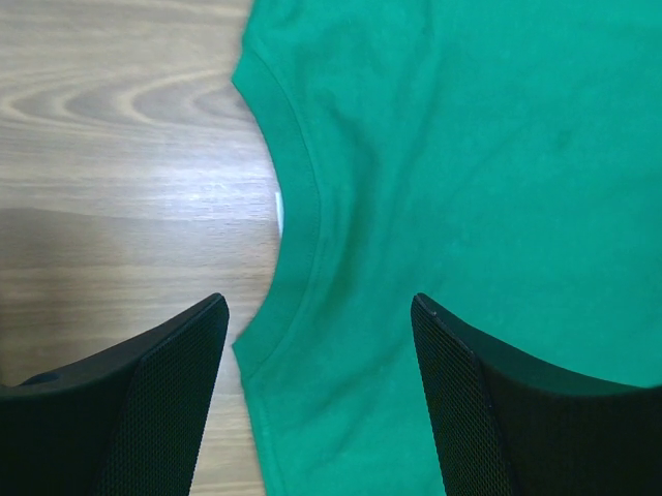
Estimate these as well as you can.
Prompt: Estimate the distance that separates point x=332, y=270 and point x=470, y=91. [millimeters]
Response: Somewhere around 132 millimeters.

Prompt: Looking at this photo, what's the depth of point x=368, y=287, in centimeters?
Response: 24 centimeters, roughly.

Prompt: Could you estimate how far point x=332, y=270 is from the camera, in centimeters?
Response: 24 centimeters, roughly.

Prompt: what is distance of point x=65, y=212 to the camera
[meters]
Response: 0.22 meters, roughly.

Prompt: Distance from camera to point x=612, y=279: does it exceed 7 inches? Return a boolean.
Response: true

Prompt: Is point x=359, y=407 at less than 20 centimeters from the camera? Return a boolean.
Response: false

